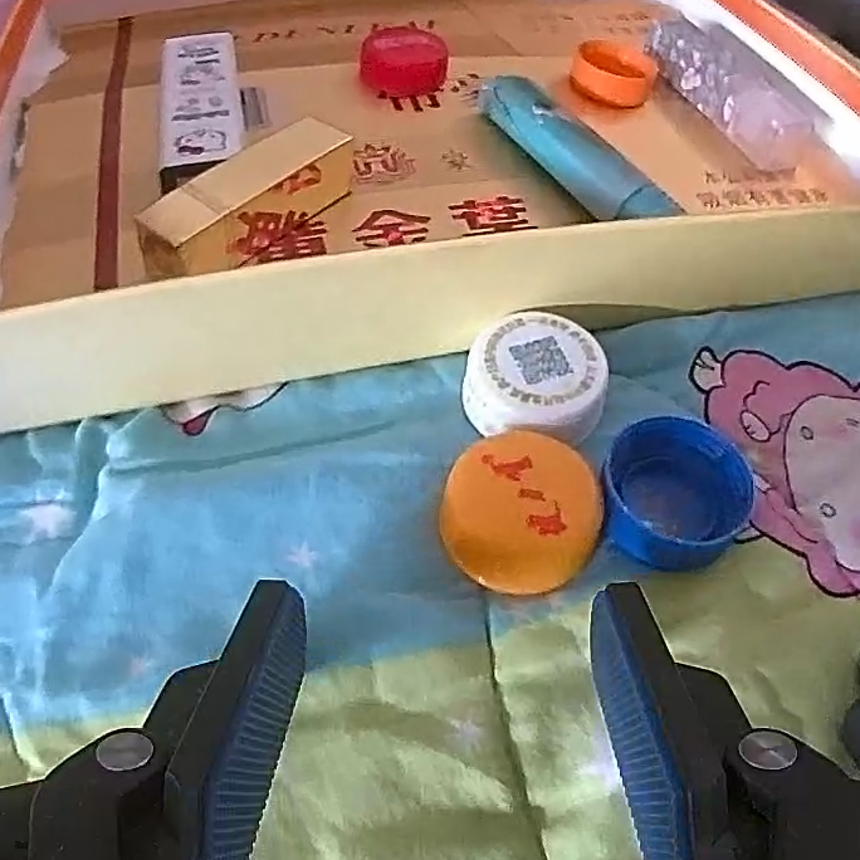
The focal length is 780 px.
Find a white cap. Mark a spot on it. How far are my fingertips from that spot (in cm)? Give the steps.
Where the fingertips would meet: at (451, 604), depth ≈ 13.1 cm
White cap: at (533, 370), depth ≈ 15.6 cm
Ahead = object depth − fingertip depth = 15.6 − 13.1 = 2.5 cm
Right of the fingertips ≈ 1.7 cm
Down from the fingertips ≈ -4.1 cm
Total distance = √(ahead² + right² + down²) = √(2.5² + 1.7² + (-4.1)²) = 5.1 cm
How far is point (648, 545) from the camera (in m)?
0.136
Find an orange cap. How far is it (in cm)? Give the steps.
Position in the image: (519, 506)
Edge pixels: (496, 592), (544, 435)
Apparent size = √((544 − 496)² + (592 − 435)²) = 164 px
True size ≈ 3.1 cm
Depth = focal length × true size ÷ apparent size = 780 × 3.1 ÷ 164 = 14.7 cm
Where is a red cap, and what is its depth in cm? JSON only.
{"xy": [401, 63], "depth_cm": 23.4}
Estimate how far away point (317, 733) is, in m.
0.117
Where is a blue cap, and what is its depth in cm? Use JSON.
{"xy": [673, 478], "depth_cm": 15.1}
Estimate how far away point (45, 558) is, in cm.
13.0
